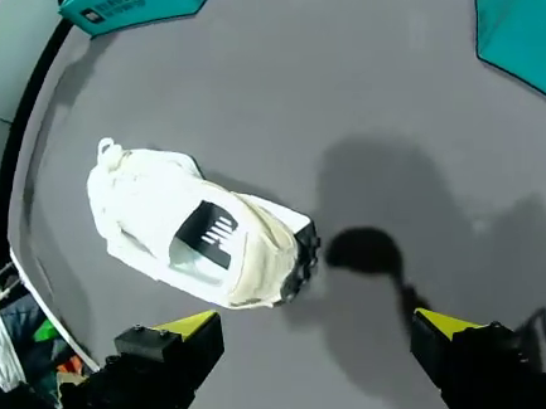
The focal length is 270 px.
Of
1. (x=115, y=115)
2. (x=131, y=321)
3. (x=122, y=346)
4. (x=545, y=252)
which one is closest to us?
(x=122, y=346)

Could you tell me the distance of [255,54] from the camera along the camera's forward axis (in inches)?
11.35

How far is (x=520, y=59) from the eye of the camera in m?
0.16

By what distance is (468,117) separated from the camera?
0.684 feet

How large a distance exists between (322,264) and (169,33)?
41.2 cm

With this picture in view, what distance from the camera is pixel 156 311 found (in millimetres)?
299

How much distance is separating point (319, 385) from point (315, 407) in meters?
0.03

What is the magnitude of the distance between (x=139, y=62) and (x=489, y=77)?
496mm

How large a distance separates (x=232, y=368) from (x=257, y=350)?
0.04 meters

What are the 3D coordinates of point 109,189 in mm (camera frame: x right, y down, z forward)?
(-158, -16, 222)

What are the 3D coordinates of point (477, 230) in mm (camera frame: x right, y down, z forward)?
(191, 23, 198)

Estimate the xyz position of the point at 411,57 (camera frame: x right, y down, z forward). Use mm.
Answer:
(143, -165, 231)

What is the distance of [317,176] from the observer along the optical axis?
252 millimetres

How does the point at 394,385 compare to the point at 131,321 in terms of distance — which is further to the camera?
the point at 131,321

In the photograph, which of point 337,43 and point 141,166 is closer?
point 141,166

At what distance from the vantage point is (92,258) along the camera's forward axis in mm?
349

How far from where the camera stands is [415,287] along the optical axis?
213mm

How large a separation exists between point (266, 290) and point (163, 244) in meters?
0.09

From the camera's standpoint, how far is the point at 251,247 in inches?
5.92

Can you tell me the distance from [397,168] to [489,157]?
0.336 feet

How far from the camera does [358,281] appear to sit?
0.757 feet

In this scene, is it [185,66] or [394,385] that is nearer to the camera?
[394,385]

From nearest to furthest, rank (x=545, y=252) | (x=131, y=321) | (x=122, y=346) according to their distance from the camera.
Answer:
(x=122, y=346), (x=545, y=252), (x=131, y=321)
